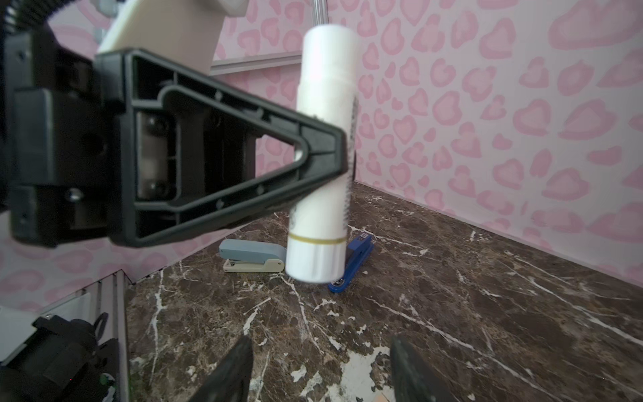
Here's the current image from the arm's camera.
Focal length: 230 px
Pushing the white glue stick at (327, 92) to the blue stapler at (360, 247) moves it, in depth from the camera, farther
Relative to the blue stapler at (360, 247), the gripper is on the left.
In image terms, the vertical direction the white glue stick at (327, 92) must move to reach the blue stapler at (360, 247) is down.
